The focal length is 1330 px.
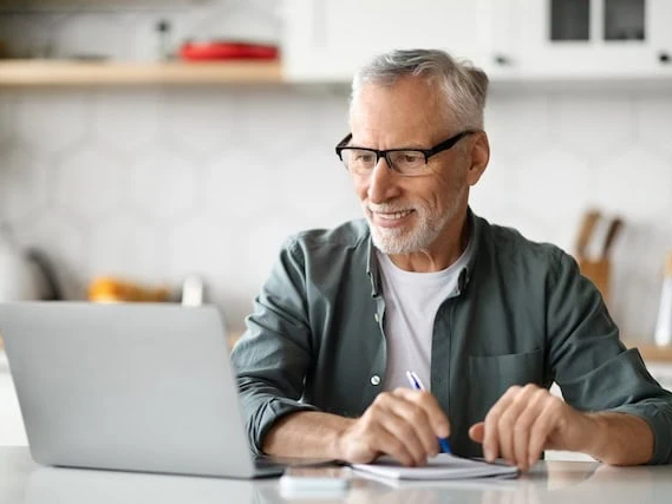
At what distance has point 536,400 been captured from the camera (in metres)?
1.75

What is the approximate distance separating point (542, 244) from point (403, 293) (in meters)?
0.27

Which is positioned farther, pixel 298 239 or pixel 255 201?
pixel 255 201

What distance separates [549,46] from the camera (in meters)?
3.49

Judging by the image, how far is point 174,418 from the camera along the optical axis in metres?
1.62

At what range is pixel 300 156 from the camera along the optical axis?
13.1 feet

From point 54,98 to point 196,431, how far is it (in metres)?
2.68

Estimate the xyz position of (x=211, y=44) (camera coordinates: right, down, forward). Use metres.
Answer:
(-0.35, -0.58, 3.73)

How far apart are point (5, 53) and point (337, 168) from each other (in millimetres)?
1079

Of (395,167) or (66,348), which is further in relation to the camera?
(395,167)

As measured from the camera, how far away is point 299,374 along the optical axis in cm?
223

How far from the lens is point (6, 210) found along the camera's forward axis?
4.13 meters

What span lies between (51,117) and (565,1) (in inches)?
63.5

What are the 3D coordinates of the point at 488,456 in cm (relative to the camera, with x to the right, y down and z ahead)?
(20, 27, 173)

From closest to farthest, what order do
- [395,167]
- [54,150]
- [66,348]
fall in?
1. [66,348]
2. [395,167]
3. [54,150]

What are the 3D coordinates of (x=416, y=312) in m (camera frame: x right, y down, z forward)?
(0.14, 0.10, 2.32)

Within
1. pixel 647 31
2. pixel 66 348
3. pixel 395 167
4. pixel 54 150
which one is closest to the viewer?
pixel 66 348

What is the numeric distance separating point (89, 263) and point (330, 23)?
111 centimetres

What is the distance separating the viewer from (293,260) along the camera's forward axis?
2337mm

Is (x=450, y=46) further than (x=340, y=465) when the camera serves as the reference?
Yes

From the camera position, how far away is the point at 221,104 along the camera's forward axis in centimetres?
404

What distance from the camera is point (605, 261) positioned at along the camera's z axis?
3.67 metres

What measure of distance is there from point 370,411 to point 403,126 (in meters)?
0.63
